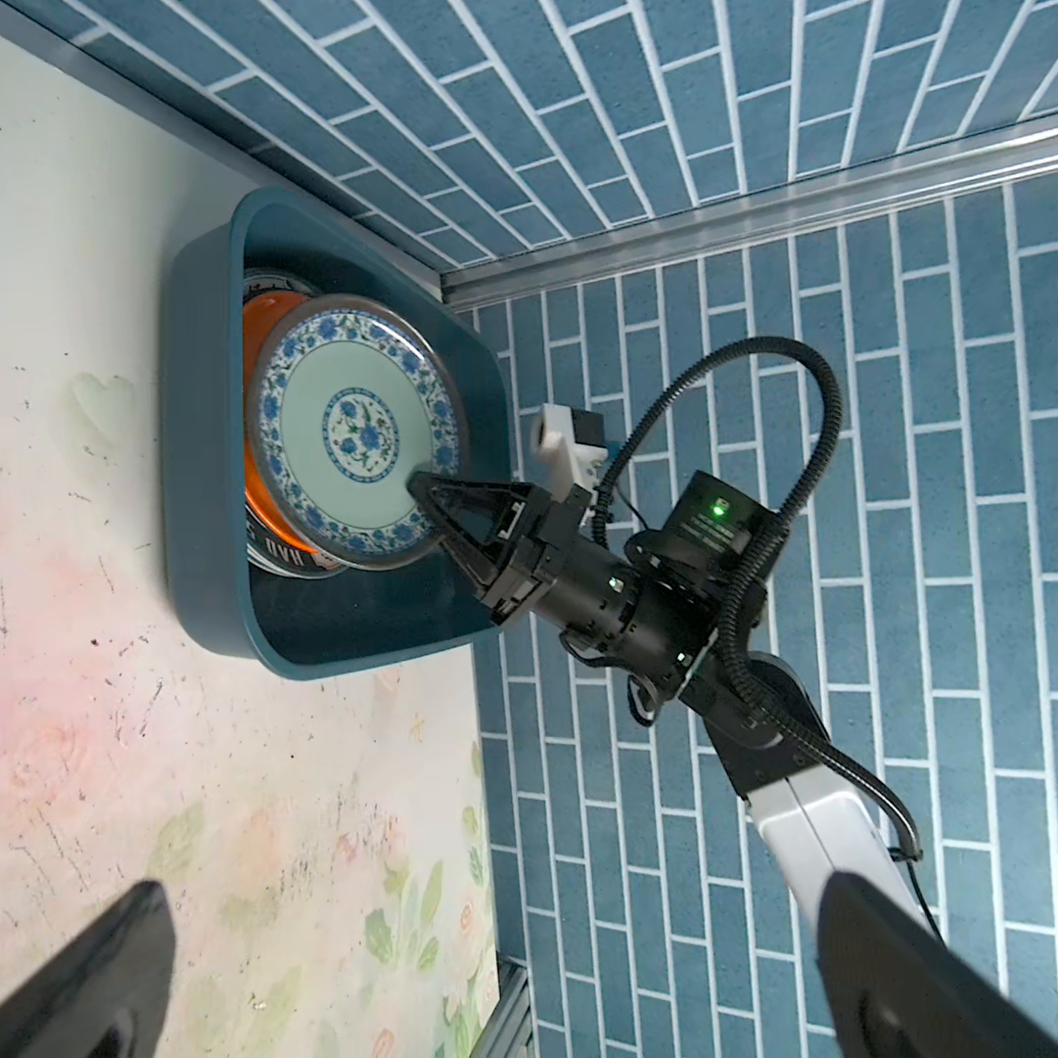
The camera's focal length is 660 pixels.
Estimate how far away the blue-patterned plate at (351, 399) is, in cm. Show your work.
Real size ≈ 15.2 cm
Opposite edges: (310, 540), (395, 314)
Apparent size = √((395 - 310)² + (540 - 314)²) = 241 px
Distance from the camera = focal length · real size / apparent size = 660 · 15.2 / 241 = 41.6 cm
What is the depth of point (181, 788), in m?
0.355
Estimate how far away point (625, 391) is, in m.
0.671
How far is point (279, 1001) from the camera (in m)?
0.410
